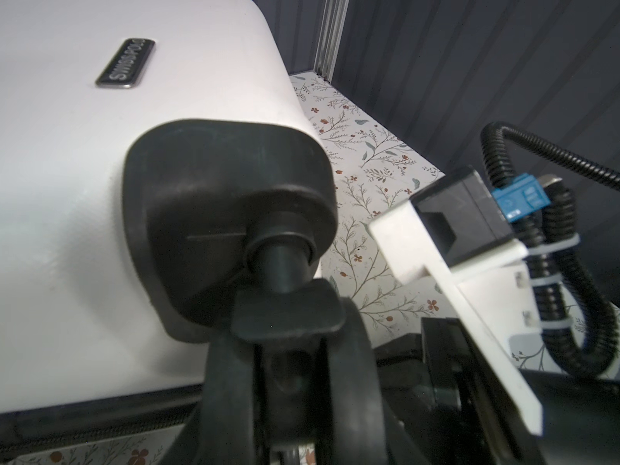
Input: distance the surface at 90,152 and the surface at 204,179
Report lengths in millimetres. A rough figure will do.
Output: About 40 mm.
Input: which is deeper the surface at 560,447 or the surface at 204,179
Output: The surface at 560,447 is the farther one.
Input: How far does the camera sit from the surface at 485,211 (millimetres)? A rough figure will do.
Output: Maybe 100 mm.
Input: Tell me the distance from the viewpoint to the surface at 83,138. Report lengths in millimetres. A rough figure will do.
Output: 76 mm, roughly.
